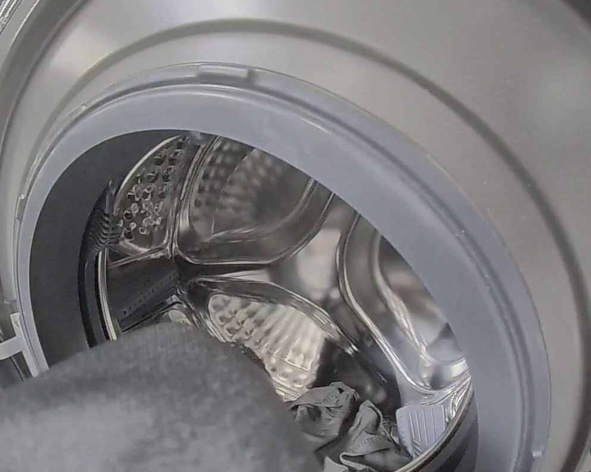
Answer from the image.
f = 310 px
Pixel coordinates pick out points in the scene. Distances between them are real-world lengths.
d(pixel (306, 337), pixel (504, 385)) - 16 in.
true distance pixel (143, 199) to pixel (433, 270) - 17 in.
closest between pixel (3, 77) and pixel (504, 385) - Pixel (504, 385).
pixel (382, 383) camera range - 16 in.
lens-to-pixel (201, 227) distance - 19 in.
